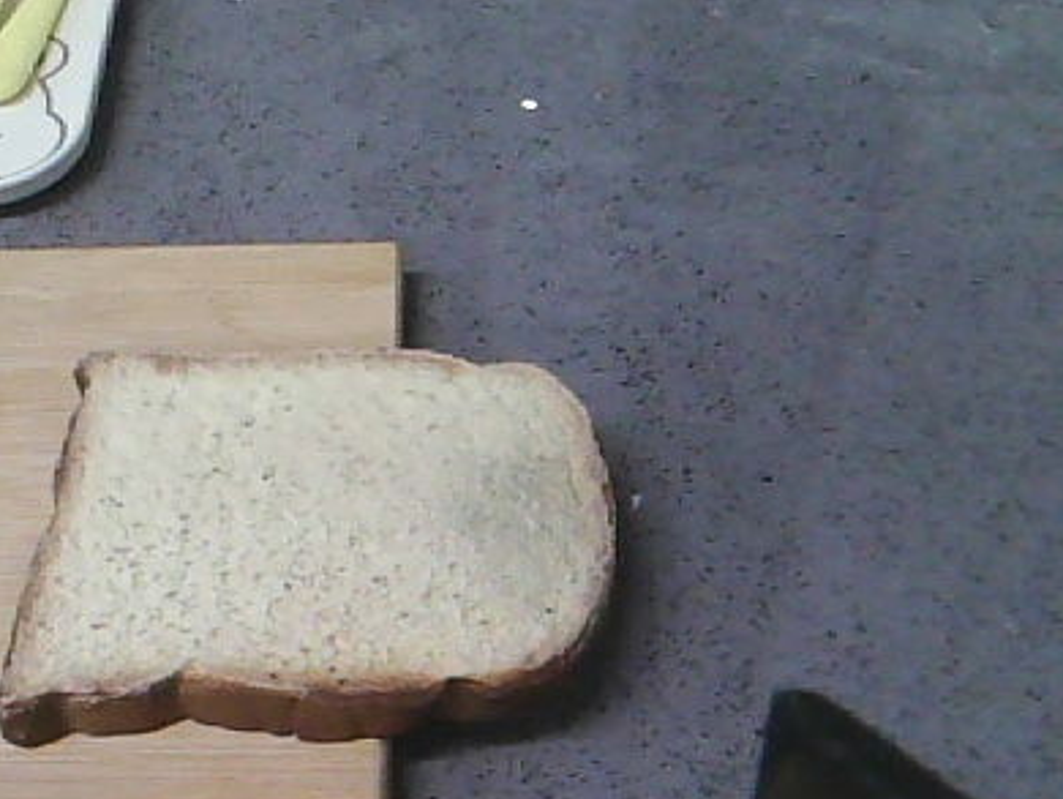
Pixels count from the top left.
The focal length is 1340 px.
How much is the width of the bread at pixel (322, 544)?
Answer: Approx. 13.6 centimetres.
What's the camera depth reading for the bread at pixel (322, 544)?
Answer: Approx. 31.9 centimetres.
